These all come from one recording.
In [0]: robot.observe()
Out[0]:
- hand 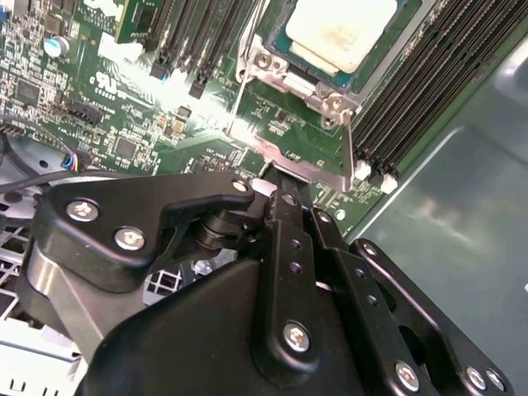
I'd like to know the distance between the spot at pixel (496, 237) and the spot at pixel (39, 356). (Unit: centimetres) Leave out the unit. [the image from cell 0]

24.3

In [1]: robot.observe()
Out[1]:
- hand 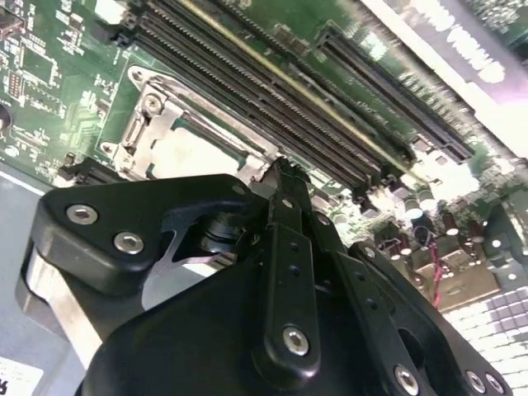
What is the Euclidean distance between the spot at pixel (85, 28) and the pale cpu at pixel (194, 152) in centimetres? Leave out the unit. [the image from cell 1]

7.4

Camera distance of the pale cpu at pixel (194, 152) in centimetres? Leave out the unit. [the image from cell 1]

17.5

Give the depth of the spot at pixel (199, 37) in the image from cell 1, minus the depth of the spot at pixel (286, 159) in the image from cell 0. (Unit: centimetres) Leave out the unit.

-2.3

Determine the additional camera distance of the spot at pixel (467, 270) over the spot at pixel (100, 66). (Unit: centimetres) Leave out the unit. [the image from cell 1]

3.4

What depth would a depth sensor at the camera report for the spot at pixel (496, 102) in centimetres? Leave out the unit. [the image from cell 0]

17.0

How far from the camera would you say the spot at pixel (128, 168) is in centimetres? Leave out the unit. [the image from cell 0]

20.9

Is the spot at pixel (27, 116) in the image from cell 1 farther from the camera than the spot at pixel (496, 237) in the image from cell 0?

Yes

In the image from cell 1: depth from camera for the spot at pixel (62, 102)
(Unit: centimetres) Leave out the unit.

17.6

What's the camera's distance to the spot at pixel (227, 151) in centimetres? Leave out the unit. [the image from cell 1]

17.4

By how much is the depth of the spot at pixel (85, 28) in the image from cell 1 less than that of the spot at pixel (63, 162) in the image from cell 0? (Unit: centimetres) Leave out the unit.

4.2

